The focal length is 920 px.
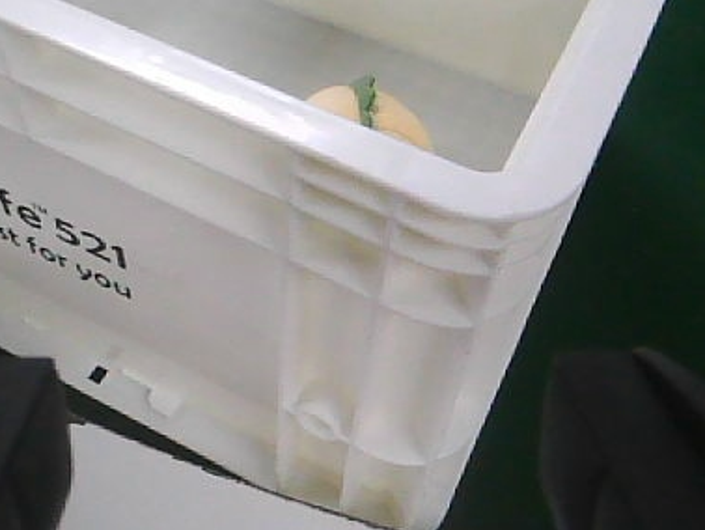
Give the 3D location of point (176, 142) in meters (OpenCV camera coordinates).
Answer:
(-0.044, -0.031, 0.229)

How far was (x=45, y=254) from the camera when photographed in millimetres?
327

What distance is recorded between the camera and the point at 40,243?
0.322 meters

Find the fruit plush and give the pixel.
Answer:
[373, 114]

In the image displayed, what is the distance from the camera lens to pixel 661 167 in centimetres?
48.2

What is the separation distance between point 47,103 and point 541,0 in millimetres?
291

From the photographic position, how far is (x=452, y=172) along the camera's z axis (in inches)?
8.03

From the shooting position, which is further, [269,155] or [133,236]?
[133,236]

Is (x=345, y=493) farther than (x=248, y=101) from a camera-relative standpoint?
Yes

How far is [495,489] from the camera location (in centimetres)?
37.7

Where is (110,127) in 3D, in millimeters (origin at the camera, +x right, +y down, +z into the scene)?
(-64, -36, 238)

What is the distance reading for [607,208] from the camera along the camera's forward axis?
46.3cm

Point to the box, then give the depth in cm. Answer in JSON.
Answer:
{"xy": [416, 241], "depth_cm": 22.0}

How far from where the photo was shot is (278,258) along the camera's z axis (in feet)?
0.840

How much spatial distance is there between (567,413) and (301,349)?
0.189 meters

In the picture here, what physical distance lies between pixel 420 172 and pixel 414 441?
0.121m

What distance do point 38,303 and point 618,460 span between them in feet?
1.022

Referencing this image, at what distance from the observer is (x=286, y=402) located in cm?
31.1

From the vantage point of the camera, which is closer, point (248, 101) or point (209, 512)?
point (248, 101)
